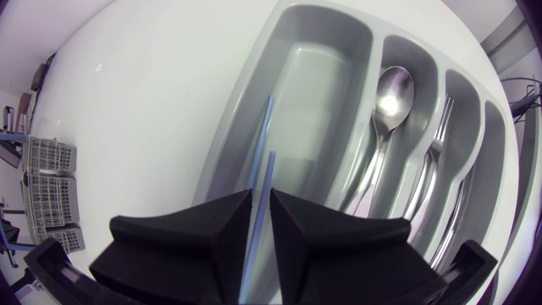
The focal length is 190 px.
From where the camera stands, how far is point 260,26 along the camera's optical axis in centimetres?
19.6

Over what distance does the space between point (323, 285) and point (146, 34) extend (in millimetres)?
360

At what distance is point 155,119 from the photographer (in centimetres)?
20.4

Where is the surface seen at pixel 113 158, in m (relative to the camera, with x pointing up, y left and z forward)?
(-0.022, 0.214, 0.213)

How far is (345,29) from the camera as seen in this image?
134mm

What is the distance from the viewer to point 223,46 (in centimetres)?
20.1

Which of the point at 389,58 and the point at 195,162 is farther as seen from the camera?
the point at 195,162

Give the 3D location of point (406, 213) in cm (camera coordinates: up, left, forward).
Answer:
(-6.6, -13.5, 13.5)

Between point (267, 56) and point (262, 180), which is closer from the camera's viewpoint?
point (267, 56)

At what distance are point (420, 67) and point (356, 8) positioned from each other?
12.4 cm

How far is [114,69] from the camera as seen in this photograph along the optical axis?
0.24 meters

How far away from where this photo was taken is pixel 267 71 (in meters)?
0.15

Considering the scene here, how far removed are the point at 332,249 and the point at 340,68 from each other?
0.18 metres

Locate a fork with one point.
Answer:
(436, 161)

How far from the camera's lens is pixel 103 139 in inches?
8.79

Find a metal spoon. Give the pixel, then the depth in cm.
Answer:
[391, 91], 13.5 cm

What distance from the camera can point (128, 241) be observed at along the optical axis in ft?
0.12

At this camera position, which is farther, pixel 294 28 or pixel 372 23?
pixel 294 28

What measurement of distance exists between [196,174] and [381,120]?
0.18m
